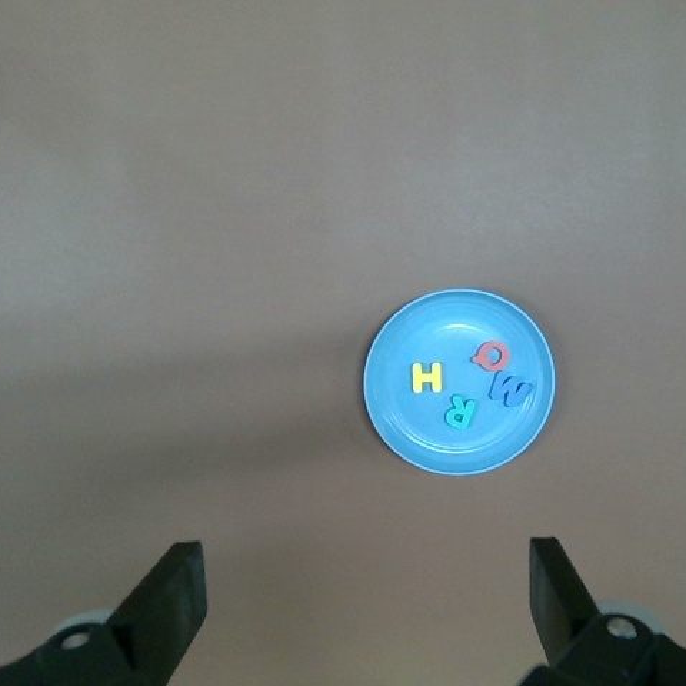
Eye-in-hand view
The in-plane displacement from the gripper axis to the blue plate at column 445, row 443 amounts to 6 cm to the right and 10 cm down.
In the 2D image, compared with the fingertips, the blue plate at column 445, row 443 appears higher.
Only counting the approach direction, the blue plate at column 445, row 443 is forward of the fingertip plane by 42 cm.
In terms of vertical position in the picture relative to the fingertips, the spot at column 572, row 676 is further down.
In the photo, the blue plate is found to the right of the gripper.
